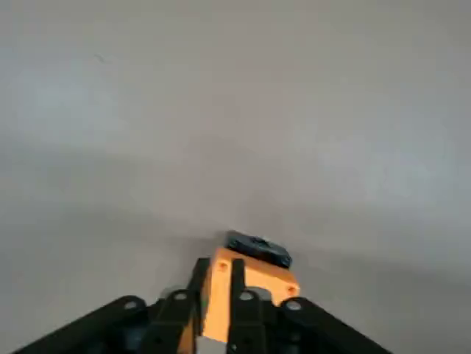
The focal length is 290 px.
Please estimate the fingertips' distance from the box at (258, 279). I need it in centimetres. Reply in plain English.
Answer:
Something like 10.9 cm.
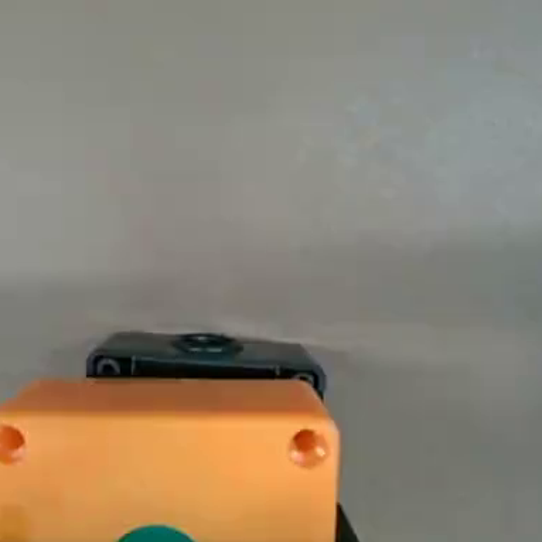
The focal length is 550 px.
Please estimate the fingertips' distance from the small orange plastic button box at (159, 522). I need it in centimetres. Reply in plain English.
Answer:
Something like 4.3 cm.
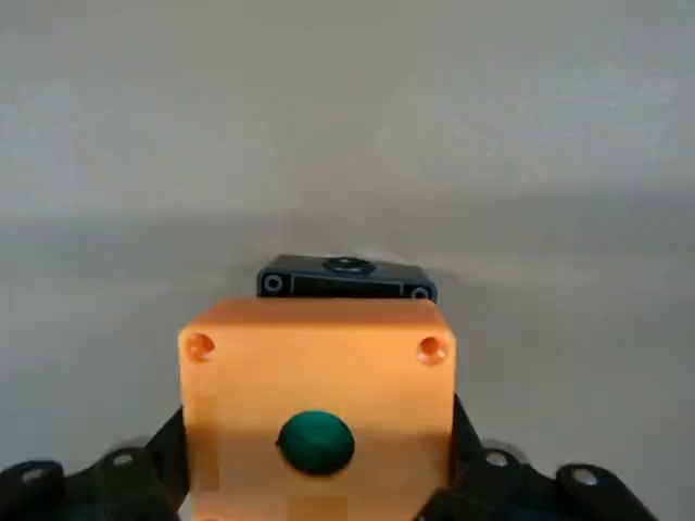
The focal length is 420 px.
Please estimate the fingertips' distance from the green button. I need it in centimetres. Reply in plain English.
Answer:
Something like 3.9 cm.
